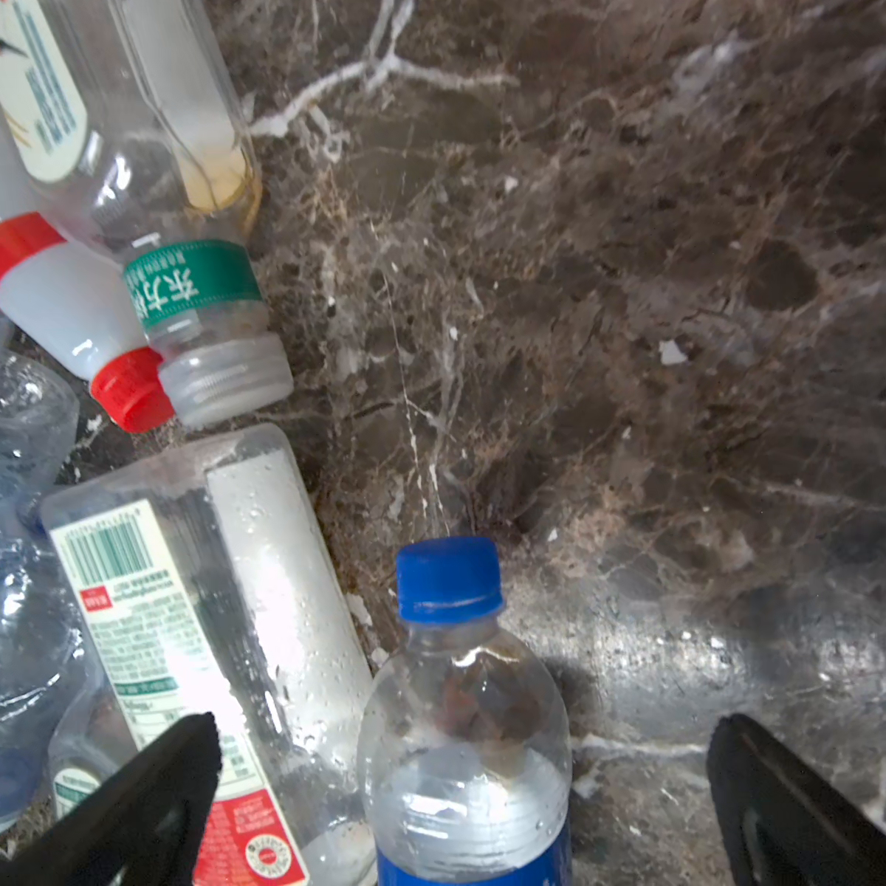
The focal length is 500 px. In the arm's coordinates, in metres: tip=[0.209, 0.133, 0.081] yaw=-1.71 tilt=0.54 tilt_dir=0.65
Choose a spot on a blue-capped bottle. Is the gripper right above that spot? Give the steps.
Blue-capped bottle: pixel (464, 740)
Where the gripper would land: (551, 602)
Gap right in the picture ≈ -0.012 m
Gap up in the picture ≈ -0.021 m
Picture right, in the arm's axes = (cos(yaw), sin(yaw)) = (cos(-1.71), sin(-1.71)) = (-0.139, -0.990)
Picture up, in the arm's axes = (-sin(yaw), cos(yaw)) = (0.990, -0.139)
Move = gap right · picture right + gap up · picture up = -0.012 · (-0.139, -0.990) + (-0.021) · (0.990, -0.139) = (-0.019, 0.015) m
New position = tip + move = (0.209, 0.133) + (-0.019, 0.015) = (0.190, 0.148) m
Distance to move = √((-0.019)² + 0.015²) = 0.024 m
Lined up (within 0.02 m)? 0.024 ≥ 0.02, so no
